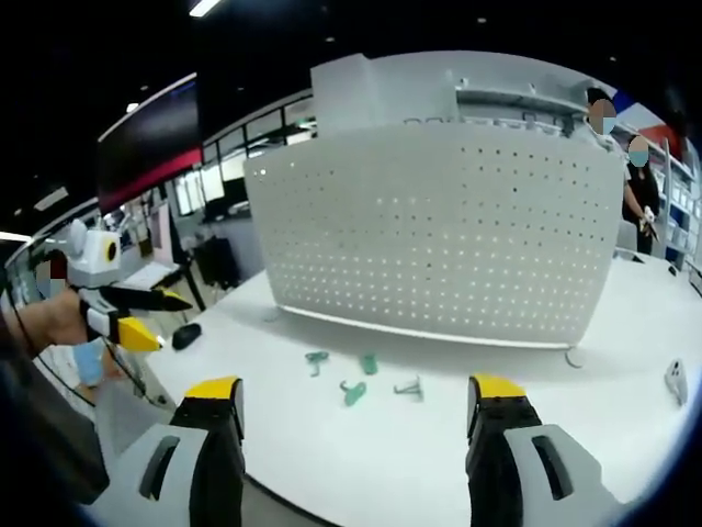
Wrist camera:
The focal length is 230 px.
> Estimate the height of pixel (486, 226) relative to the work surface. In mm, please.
223
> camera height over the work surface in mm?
313
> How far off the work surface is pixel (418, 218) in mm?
229
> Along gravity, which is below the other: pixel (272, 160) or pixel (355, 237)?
pixel (355, 237)
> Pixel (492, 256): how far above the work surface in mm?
176
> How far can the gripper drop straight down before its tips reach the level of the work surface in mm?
207
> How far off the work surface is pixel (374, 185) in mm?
281
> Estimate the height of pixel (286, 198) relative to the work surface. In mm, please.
271
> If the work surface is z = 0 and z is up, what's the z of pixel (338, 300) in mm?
58
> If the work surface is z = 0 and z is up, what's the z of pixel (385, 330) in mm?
0
